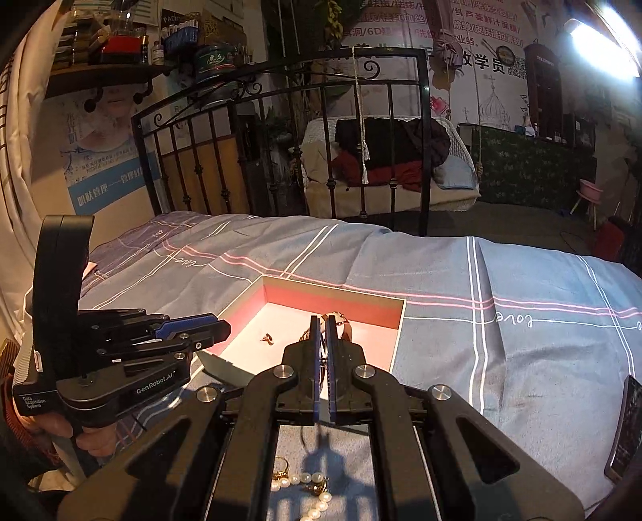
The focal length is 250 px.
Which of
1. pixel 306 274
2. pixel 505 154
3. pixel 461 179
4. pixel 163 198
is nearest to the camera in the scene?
pixel 306 274

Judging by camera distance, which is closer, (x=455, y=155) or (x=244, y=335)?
(x=244, y=335)

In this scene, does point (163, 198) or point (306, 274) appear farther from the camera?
point (163, 198)

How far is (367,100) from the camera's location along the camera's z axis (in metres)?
2.04

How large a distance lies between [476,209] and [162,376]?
2275 millimetres

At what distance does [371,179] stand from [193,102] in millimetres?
993

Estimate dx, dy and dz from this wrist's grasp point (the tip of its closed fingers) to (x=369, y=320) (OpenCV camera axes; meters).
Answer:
(0.063, 0.042, 0.175)

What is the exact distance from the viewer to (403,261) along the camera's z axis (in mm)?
411

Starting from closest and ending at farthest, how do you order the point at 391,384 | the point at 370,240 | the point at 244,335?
the point at 391,384
the point at 244,335
the point at 370,240

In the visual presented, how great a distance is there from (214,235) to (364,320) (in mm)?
419

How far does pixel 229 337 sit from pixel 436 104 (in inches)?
104.08

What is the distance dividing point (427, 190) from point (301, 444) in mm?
852

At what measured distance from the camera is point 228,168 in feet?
2.98

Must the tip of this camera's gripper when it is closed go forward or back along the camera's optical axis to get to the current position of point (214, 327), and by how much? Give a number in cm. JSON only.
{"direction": "forward", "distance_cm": 4.7}

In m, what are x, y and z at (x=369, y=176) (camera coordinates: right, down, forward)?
(0.280, -0.464, 1.315)

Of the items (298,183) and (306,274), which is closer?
(306,274)

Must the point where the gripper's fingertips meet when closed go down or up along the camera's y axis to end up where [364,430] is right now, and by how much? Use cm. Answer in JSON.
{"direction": "down", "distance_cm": 11.5}

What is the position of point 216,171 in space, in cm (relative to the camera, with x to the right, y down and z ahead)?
(-42.7, -36.4, 92.0)

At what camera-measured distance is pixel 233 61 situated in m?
1.04

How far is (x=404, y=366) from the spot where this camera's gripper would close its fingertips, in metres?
0.16

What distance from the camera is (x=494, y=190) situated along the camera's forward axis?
1.83m

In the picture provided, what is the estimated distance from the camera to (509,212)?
1.70 meters

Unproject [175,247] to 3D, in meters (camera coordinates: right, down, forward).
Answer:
(-0.360, -0.029, 0.541)

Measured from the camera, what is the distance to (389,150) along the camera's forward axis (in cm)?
137.0

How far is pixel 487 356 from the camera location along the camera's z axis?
0.714 ft

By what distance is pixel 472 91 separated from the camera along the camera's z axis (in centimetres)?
172.7

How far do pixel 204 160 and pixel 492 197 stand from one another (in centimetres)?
233.7
